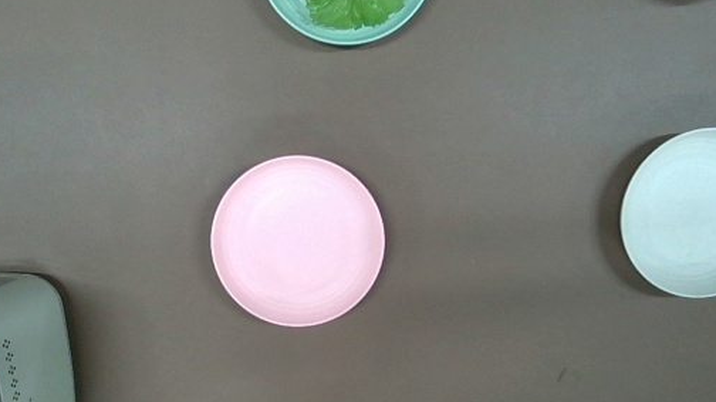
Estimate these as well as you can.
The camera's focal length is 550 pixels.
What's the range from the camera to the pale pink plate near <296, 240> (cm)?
about 65 cm

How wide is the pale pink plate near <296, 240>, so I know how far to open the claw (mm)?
about 199 mm

